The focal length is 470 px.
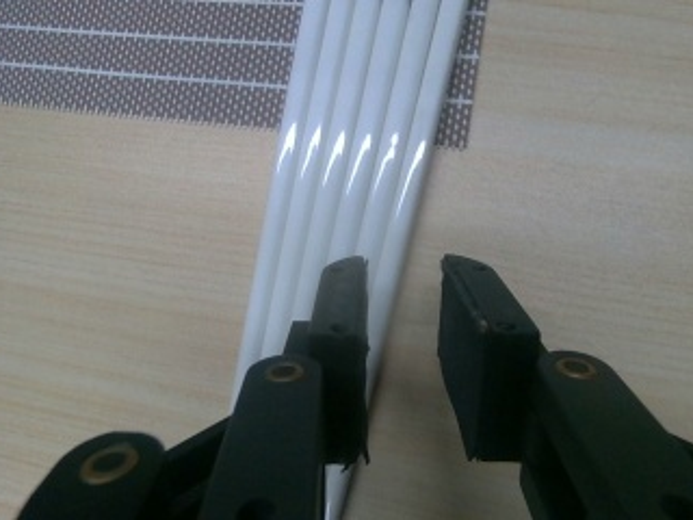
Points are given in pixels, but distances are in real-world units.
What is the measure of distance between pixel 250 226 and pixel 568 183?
0.281 ft

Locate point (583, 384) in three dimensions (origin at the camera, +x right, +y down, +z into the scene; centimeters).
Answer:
(3.2, 1.7, 6.3)

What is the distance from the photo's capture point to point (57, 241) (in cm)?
14.6

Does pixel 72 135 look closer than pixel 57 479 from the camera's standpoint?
No

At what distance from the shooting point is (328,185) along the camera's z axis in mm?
123

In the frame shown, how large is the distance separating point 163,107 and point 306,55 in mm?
48

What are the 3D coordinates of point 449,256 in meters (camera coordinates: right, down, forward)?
(0.021, -0.001, 0.094)

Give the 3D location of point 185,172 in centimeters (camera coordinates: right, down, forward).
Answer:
(-4.7, -2.6, 14.0)

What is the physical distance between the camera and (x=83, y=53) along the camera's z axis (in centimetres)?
15.1

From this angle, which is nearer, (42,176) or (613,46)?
(613,46)

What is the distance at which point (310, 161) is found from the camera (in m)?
0.125

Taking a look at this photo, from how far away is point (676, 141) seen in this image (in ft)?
0.373

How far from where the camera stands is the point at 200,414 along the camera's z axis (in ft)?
0.429

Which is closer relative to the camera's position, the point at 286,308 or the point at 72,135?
the point at 286,308

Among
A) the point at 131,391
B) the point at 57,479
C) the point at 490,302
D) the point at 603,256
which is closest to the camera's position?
the point at 57,479

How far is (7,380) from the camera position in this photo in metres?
0.144

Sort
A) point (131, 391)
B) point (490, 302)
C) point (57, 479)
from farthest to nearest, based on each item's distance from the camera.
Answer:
point (131, 391) → point (490, 302) → point (57, 479)

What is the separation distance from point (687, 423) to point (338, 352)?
0.092 meters

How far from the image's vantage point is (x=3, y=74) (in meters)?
0.156

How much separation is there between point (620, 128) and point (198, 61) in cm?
12.0

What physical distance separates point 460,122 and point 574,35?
0.123 ft

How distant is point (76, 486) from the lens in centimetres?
5.1
